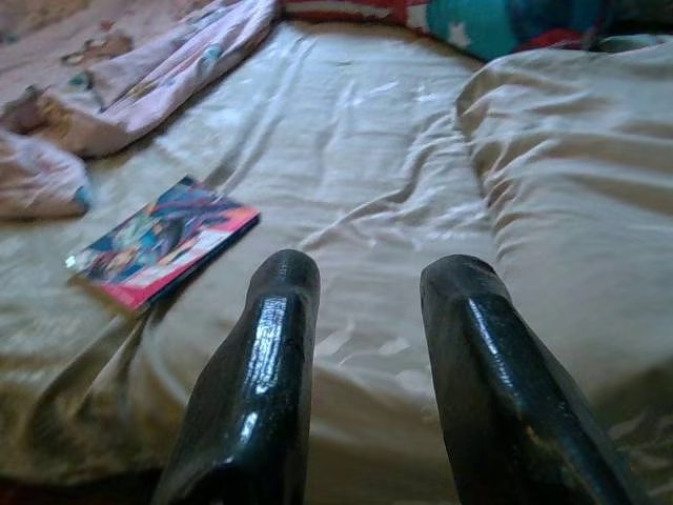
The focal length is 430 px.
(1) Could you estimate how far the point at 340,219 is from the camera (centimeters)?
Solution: Roughly 57.6 cm.
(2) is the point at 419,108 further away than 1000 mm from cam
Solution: Nope.
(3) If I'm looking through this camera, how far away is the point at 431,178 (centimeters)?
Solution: Roughly 63.2 cm.
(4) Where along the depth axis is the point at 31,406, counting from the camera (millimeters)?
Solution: Roughly 447 mm.
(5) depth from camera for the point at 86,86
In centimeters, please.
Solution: Roughly 80.7 cm.
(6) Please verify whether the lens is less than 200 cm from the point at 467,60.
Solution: Yep.
